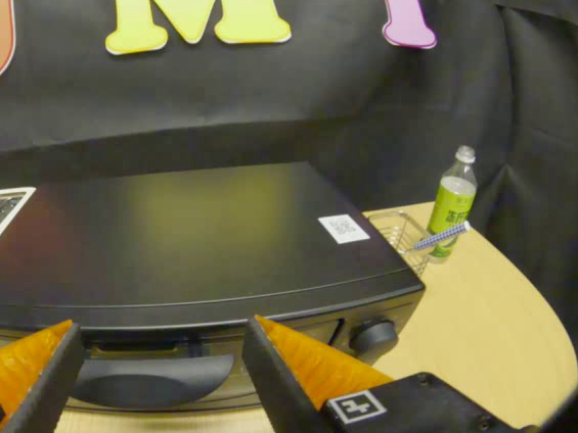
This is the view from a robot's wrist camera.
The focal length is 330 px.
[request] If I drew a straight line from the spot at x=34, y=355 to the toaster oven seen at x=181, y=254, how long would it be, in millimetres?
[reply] 138mm
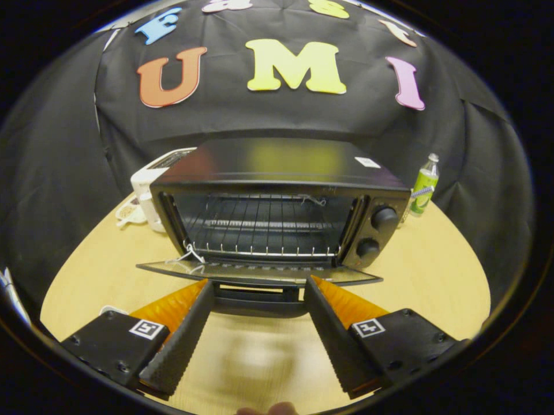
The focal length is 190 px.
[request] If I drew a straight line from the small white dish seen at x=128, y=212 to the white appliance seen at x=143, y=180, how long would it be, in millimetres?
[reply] 244mm
